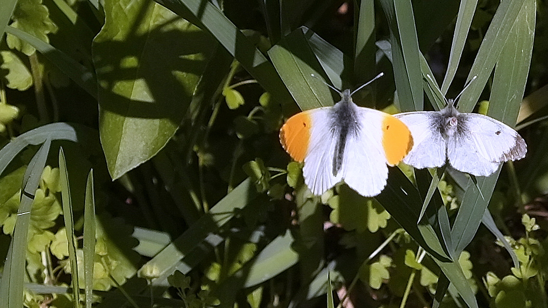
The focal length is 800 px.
Of the point at (172, 179) and the orange tip butterfly at (346, 145), the one in front from the camera's view is the orange tip butterfly at (346, 145).
Seen from the camera, the broad green leaf at (145, 74) lies at a depth of 280 mm.
From the camera's viewpoint, the farther of the point at (361, 133) and the point at (212, 223) is the point at (212, 223).
The long green leaf at (500, 110) is at a depth of 250 mm.
By my estimate, the point at (149, 292) is 311 mm from the camera.
